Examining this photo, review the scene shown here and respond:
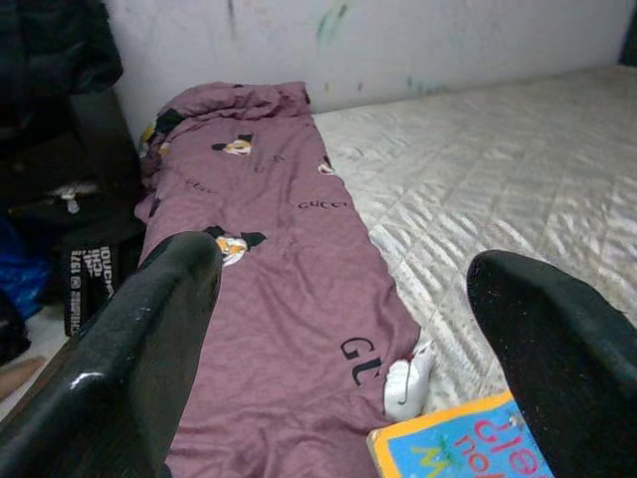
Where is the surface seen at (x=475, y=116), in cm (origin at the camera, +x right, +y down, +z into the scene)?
(48.5, -37.5, 123.1)

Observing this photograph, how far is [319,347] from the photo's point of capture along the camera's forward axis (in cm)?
52.2

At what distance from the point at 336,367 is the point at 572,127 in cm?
100.3

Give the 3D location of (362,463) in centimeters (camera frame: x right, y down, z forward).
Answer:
(4.2, 21.3, 37.7)

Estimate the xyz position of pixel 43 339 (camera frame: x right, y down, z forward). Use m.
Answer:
(-0.773, 0.286, 1.130)

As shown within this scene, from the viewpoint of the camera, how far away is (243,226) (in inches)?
30.98

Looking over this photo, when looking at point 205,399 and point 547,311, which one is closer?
point 547,311

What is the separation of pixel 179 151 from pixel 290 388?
32.83 inches

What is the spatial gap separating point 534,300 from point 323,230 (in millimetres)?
670

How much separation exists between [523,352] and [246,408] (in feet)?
1.425

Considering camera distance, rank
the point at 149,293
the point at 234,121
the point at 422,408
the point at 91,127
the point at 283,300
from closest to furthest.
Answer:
the point at 149,293 → the point at 422,408 → the point at 283,300 → the point at 91,127 → the point at 234,121

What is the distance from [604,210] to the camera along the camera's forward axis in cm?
73.9

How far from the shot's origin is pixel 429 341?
50.6cm

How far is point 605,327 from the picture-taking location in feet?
0.205

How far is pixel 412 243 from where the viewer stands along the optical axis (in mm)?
720

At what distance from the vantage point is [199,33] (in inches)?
46.95

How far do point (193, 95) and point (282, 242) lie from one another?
737 millimetres

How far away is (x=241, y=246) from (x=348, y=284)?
232 millimetres

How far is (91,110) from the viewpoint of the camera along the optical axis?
0.996 metres

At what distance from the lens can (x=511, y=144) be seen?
3.348 feet

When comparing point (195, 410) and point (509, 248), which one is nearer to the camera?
point (195, 410)

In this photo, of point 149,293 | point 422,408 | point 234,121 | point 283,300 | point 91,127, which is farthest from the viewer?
point 234,121

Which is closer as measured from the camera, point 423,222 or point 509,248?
point 509,248
